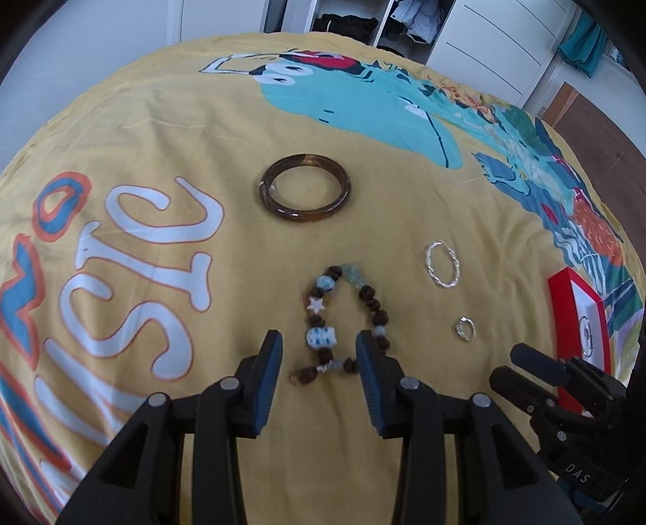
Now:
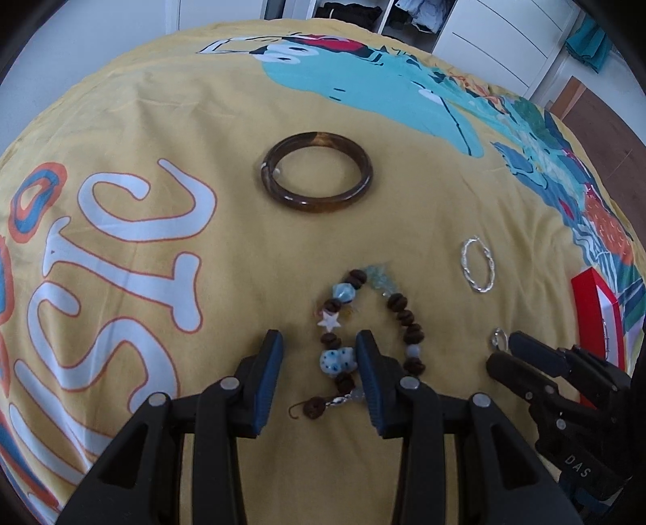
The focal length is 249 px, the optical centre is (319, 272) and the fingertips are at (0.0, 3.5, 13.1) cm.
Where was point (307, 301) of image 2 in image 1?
[297, 289]
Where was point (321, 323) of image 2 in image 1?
[309, 307]
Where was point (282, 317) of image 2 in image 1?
[277, 301]
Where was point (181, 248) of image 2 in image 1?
[197, 248]
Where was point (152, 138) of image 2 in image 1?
[167, 157]
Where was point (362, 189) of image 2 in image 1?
[341, 202]
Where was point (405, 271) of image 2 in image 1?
[374, 268]
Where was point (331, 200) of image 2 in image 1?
[315, 211]
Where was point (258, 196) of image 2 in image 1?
[257, 208]
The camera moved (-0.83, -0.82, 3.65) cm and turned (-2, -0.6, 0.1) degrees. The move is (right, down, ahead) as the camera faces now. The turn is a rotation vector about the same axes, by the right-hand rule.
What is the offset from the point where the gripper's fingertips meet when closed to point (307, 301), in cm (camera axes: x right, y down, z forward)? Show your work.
Match in image 1: (297, 289)
Lens distortion: small
Corrected for the turn = (297, 289) rotated by (2, 0.6, -0.1) degrees = (300, 280)
Disparity in y = 280 − 301 = -21 px
Pixels from centre = 280 − 272 = 8 px
Depth = (focal length × move down − pixels from centre × move ahead) / disparity = (249 × (-0.82) − 8 × 3.65) / (-21) = (-204.18 − 29.2) / (-21) = -233.38 / (-21) = 11.1 cm
Right of the camera = (x − centre x) × depth / focal length = (307 − 319) × 11.1 / 249 = -0.5 cm
Down from the camera = (y − centre y) × depth / focal length = (301 − 272) × 11.1 / 249 = 1.3 cm
Offset = (right, down, depth) − fingertips = (-0.5, 1.3, 11.1) − (0.0, 3.5, 13.1) = (-0.5, -2.2, -2.0) cm
Would closing now pinch that exact spot? no
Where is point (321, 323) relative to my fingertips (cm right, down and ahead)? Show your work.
Match in image 1: (309, 307)
Lens distortion: small
Corrected for the turn = (309, 307) rotated by (2, 0.6, -0.1) degrees = (312, 298)
Disparity in y = 298 − 323 = -25 px
Pixels from centre = 298 − 272 = 26 px
Depth = (focal length × move down − pixels from centre × move ahead) / disparity = (249 × (-0.82) − 26 × 3.65) / (-25) = (-204.18 − 94.9) / (-25) = -299.08 / (-25) = 12.0 cm
Right of the camera = (x − centre x) × depth / focal length = (321 − 319) × 12.0 / 249 = 0.1 cm
Down from the camera = (y − centre y) × depth / focal length = (323 − 272) × 12.0 / 249 = 2.5 cm
Offset = (right, down, depth) − fingertips = (0.1, 2.5, 12.0) − (0.0, 3.5, 13.1) = (0.1, -1.0, -1.1) cm
Would closing now pinch that exact spot? maybe
